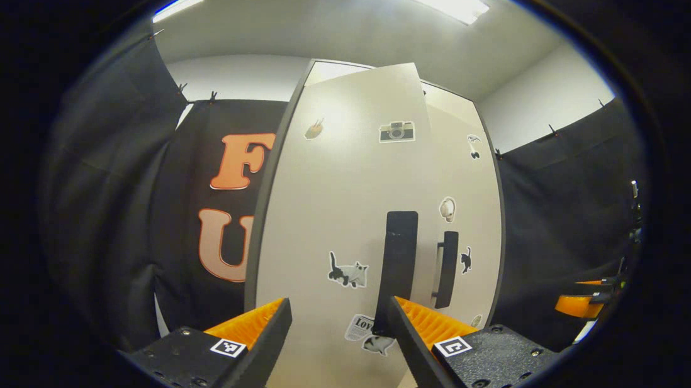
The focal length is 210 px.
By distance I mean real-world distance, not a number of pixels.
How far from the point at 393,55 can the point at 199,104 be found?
6.426 feet

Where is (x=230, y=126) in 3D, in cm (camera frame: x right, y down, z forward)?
(-54.8, -37.3, 80.1)

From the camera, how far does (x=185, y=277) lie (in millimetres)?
554

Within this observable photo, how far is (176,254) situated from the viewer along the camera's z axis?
1.840 feet

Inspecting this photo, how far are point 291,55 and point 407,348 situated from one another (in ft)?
8.757

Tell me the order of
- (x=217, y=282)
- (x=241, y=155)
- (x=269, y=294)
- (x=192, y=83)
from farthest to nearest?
1. (x=192, y=83)
2. (x=241, y=155)
3. (x=217, y=282)
4. (x=269, y=294)

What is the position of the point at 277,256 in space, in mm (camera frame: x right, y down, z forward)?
(-96, 100, 259)

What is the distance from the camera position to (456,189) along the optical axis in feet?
1.098

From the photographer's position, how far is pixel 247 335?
7.4 centimetres

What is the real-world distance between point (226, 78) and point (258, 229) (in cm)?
203.6

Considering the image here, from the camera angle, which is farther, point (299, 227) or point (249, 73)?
point (249, 73)

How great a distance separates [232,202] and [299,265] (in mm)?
603

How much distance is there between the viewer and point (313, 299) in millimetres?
237

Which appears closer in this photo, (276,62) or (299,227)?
(299,227)

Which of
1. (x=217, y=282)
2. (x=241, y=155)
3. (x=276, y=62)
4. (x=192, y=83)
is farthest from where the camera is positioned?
(x=276, y=62)

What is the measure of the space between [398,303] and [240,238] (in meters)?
0.720

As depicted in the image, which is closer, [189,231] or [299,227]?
[299,227]

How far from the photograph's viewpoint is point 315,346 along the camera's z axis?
20.9 cm

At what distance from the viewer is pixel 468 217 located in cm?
32.1

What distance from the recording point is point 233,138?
2.583 ft

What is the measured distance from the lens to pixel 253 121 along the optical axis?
2.743 feet

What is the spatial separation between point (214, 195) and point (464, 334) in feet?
2.848

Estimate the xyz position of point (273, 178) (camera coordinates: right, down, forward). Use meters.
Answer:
(-0.114, -0.028, 0.305)
